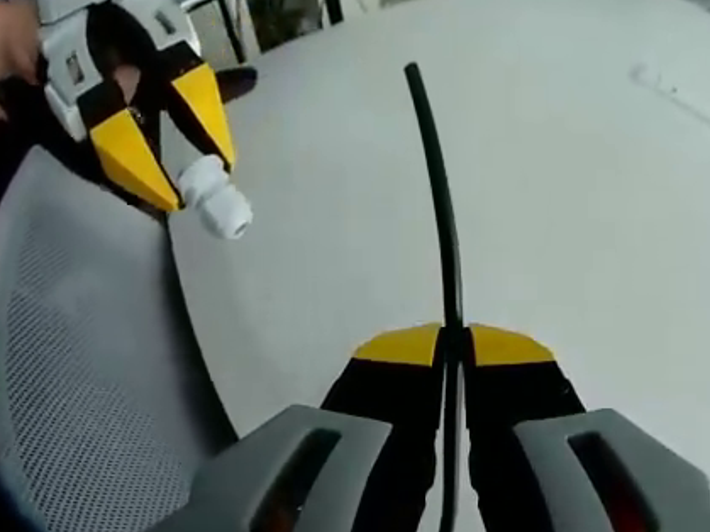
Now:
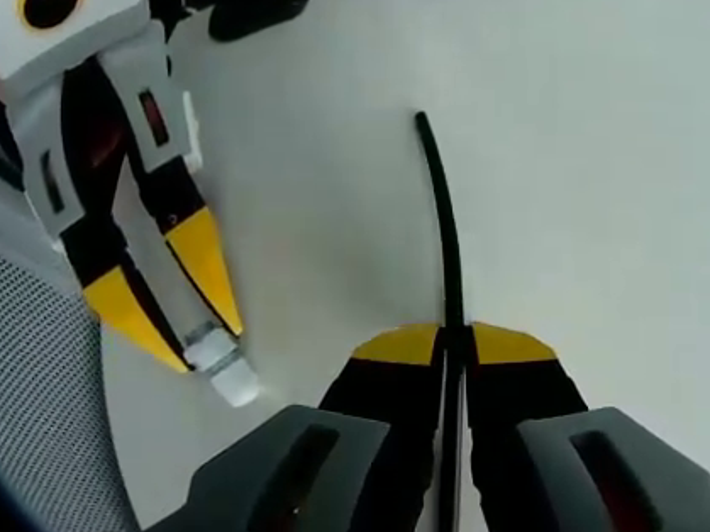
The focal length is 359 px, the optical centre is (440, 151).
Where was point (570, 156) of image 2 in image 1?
[403, 118]
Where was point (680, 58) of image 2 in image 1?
[468, 63]
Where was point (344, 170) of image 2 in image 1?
[305, 146]
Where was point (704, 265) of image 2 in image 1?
[476, 141]
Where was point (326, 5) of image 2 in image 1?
[268, 83]
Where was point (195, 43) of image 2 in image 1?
hidden
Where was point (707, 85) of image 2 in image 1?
[484, 72]
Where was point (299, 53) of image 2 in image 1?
[262, 108]
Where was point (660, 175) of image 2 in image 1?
[449, 115]
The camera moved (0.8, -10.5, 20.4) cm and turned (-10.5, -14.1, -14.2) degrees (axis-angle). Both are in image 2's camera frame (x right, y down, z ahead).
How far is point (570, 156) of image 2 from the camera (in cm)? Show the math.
In image 1: (403, 118)
Lens distortion: small
Corrected for the turn = (403, 118) rotated by (10.5, 14.1, 14.2) degrees = (510, 52)
Parallax in y = 52 − 156 = -104 px
Pixels from centre = 52 − 151 = -99 px
Depth = (focal length × move down − pixels from centre × move ahead) ÷ parallax = (359 × (-10.5) − (-99) × 20.4) ÷ (-104) = (-3769.5 − (-2019.6)) ÷ (-104) = -1749.9 ÷ (-104) = 16.8 cm
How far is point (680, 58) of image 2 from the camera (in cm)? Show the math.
In image 1: (468, 63)
Lens distortion: too large to triangulate
Depth ≈ 21.8 cm
